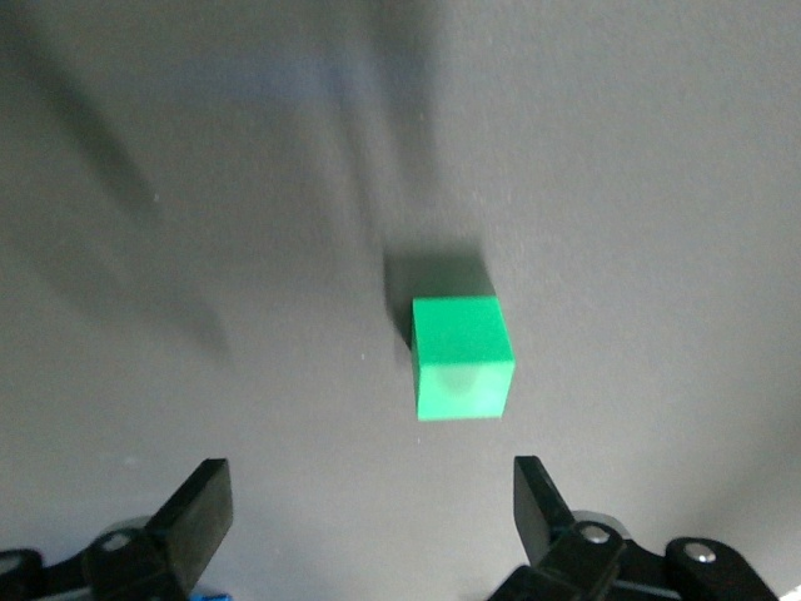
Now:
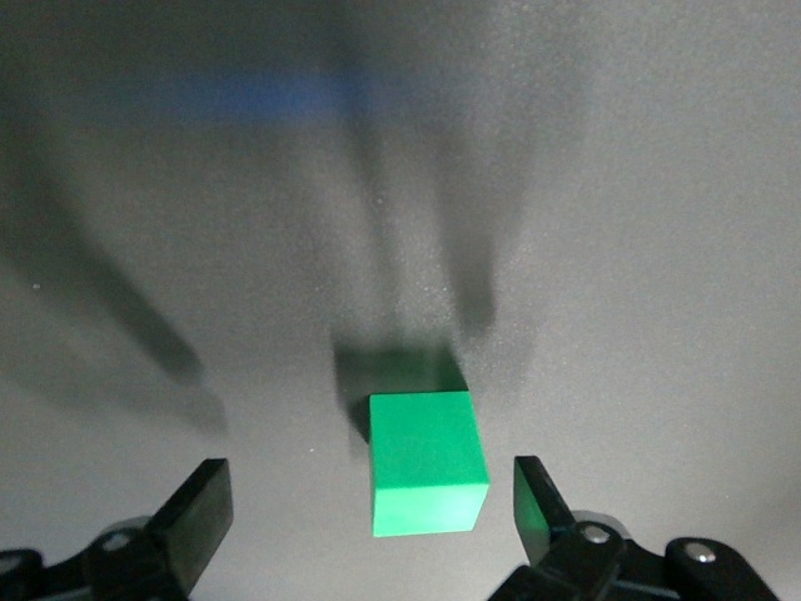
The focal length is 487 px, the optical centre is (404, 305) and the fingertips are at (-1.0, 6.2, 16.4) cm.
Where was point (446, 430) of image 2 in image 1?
[477, 326]
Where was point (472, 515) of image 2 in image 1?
[501, 398]
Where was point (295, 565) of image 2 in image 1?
[348, 478]
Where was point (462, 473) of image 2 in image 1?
[493, 354]
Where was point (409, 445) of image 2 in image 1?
[447, 336]
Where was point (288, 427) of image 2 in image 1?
[343, 334]
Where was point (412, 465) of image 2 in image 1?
[450, 347]
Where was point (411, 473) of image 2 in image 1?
[449, 355]
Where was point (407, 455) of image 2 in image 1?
[446, 342]
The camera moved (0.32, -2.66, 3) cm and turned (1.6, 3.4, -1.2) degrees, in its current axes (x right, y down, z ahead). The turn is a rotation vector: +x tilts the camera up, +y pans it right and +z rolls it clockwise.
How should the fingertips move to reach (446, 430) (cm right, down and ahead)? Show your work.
In image 1: (477, 326)
Lens distortion: small
With the camera's turn undone = (477, 326) rotated by (-1.6, -3.4, 1.2) degrees = (447, 341)
Parallax in y = 341 − 430 = -89 px
Pixels from centre = 341 − 305 = 36 px
Depth = (focal length × move down − pixels from centre × move ahead) / parallax = (487 × (-2.66) − 36 × 3) / (-89) = (-1295.42 − 108) / (-89) = -1403.42 / (-89) = 15.8 cm
Right of the camera = (x − centre x) × depth / focal length = (446 − 404) × 15.8 / 487 = 1.4 cm
Down from the camera = (y − centre y) × depth / focal length = (430 − 305) × 15.8 / 487 = 4.1 cm
From the fingertips = (right, down, depth) − fingertips = (1.4, 4.1, 15.8) − (-1.0, 6.2, 16.4) = (2.4, -2.1, -0.6) cm
Between the fingers? no
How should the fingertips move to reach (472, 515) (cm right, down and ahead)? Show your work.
In image 1: (501, 398)
Lens distortion: small
With the camera's turn undone = (501, 398) rotated by (-1.6, -3.4, 1.2) degrees = (470, 413)
Parallax in y = 413 − 515 = -102 px
Pixels from centre = 413 − 305 = 108 px
Depth = (focal length × move down − pixels from centre × move ahead) / parallax = (487 × (-2.66) − 108 × 3) / (-102) = (-1295.42 − 324) / (-102) = -1619.42 / (-102) = 15.9 cm
Right of the camera = (x − centre x) × depth / focal length = (472 − 404) × 15.9 / 487 = 2.2 cm
Down from the camera = (y − centre y) × depth / focal length = (515 − 305) × 15.9 / 487 = 6.9 cm
From the fingertips = (right, down, depth) − fingertips = (2.2, 6.9, 15.9) − (-1.0, 6.2, 16.4) = (3.2, 0.7, -0.5) cm
Between the fingers? maybe
